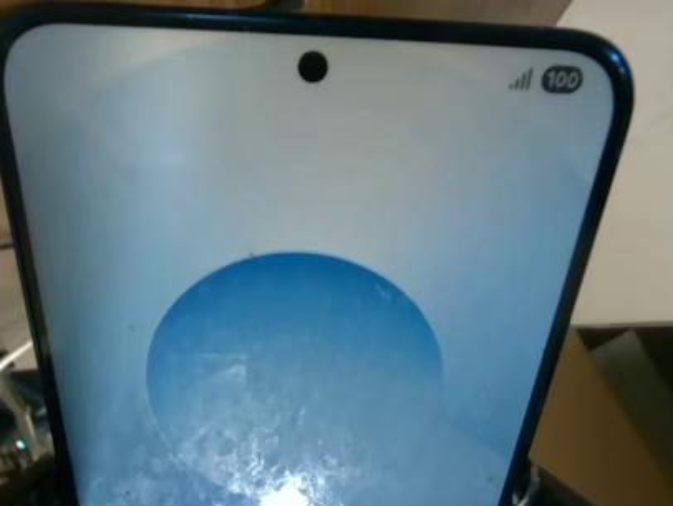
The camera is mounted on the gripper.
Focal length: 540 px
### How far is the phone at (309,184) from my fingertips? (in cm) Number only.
5.6

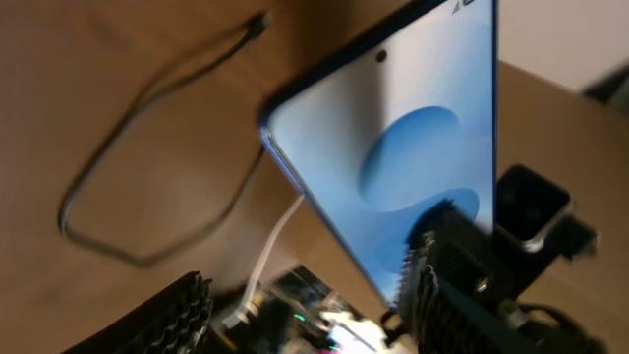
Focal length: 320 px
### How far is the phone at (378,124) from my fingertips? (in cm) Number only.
5.4

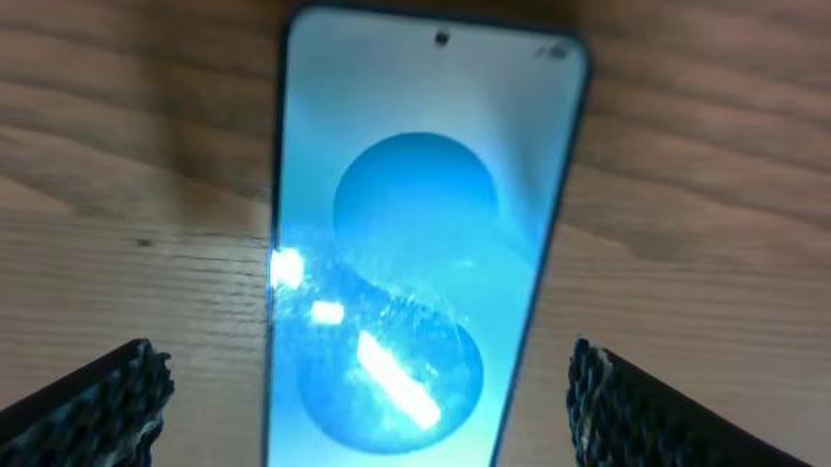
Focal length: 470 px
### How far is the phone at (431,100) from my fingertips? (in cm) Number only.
6.4

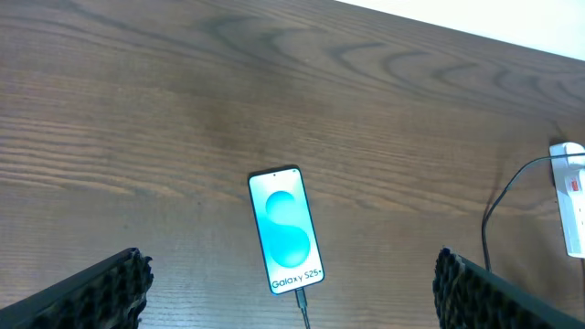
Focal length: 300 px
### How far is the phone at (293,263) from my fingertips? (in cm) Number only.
30.9

